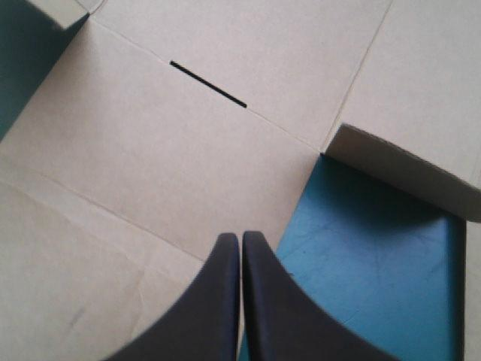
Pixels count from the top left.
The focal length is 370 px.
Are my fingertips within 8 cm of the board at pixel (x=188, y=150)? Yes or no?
no
